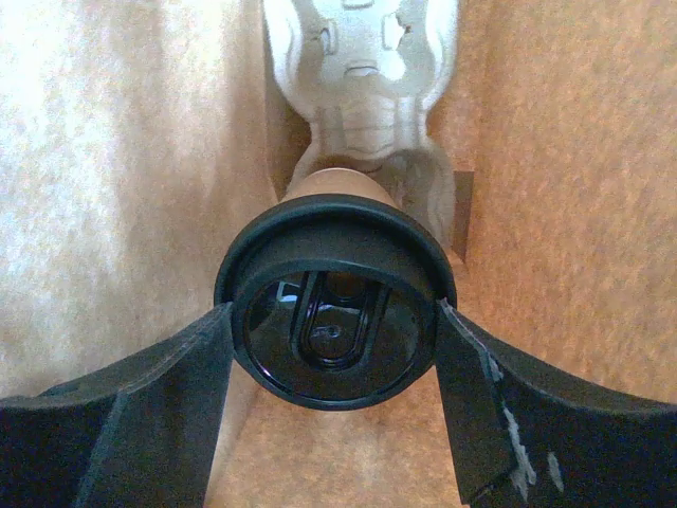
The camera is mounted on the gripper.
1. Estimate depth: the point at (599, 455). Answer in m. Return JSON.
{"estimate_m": 0.030}
